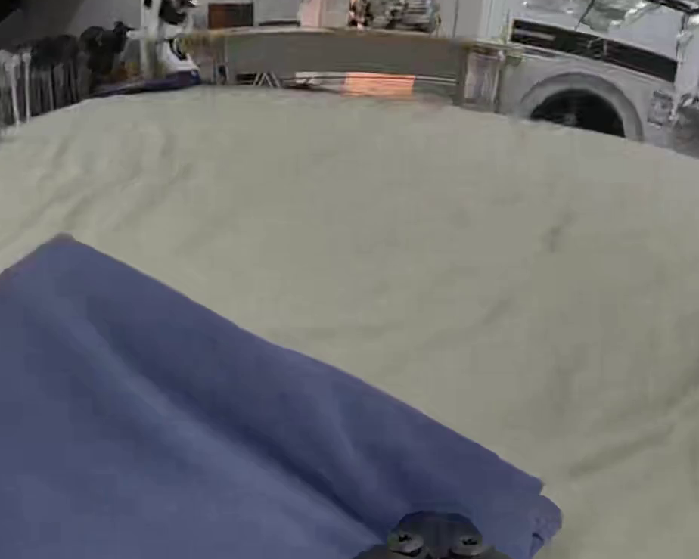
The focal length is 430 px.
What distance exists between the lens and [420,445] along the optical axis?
113mm

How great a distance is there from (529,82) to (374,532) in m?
1.50

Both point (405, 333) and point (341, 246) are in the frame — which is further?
point (341, 246)

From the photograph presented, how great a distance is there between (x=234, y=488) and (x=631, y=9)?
8525 millimetres

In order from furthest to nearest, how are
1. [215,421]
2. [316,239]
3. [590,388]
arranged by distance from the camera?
[316,239] > [590,388] > [215,421]

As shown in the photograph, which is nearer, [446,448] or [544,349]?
[446,448]

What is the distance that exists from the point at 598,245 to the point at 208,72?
3.879 feet

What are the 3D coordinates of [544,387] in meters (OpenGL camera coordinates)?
(0.083, -0.046, -0.168)

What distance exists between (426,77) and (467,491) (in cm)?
142.2

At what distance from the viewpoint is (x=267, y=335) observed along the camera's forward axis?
201 millimetres

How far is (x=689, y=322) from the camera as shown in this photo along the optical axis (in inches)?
7.95

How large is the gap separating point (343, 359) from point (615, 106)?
1.46m

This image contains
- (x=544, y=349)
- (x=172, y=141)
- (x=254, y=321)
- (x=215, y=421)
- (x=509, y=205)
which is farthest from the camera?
(x=172, y=141)

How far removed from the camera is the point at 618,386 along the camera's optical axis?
0.17m

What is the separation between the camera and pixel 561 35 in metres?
1.15

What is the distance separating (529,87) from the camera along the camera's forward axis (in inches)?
50.40

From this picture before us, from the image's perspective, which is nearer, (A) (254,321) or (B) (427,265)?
(A) (254,321)

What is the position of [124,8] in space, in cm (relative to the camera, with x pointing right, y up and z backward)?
(-275.4, 316.0, -405.1)

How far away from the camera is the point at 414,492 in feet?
0.35

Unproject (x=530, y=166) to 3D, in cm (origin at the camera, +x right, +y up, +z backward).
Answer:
(20.0, 13.3, -45.0)

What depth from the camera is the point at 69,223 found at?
0.32 metres

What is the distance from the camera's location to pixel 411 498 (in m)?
0.11

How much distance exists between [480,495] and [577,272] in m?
0.20
